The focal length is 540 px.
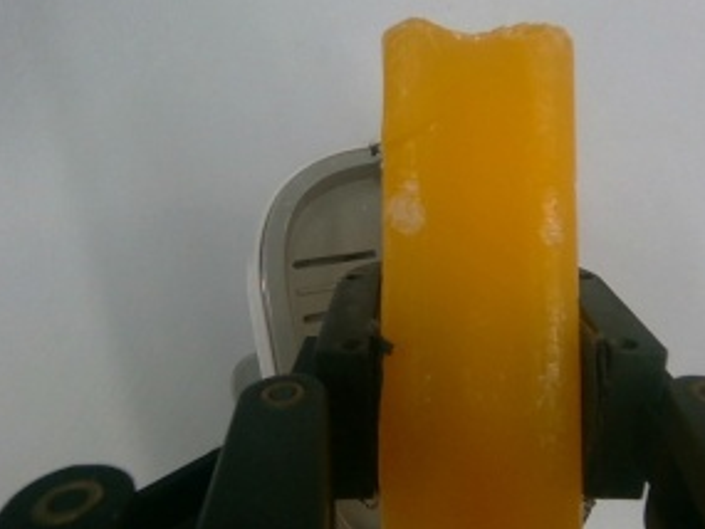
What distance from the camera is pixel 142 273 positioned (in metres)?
0.207

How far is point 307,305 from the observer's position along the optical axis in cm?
15.3

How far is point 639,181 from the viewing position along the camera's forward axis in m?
0.201

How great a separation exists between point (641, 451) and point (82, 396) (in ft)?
0.620

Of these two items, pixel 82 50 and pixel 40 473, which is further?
pixel 82 50

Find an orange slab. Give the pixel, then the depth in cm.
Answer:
(478, 305), 8.0 cm

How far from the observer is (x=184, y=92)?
0.215 metres

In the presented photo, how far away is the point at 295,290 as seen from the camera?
153mm

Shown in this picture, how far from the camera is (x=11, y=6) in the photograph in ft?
0.732

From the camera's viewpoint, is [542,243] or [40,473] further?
[40,473]

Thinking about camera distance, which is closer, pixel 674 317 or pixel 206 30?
pixel 674 317

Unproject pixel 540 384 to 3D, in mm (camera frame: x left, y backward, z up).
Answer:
(-28, -77, -18)

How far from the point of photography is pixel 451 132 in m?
0.084

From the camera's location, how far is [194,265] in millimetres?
206

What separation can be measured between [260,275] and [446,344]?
0.256 ft

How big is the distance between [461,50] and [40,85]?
191 millimetres

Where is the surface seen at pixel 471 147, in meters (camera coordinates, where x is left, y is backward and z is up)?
(-0.019, -0.083, 0.018)

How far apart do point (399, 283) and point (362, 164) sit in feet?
0.236
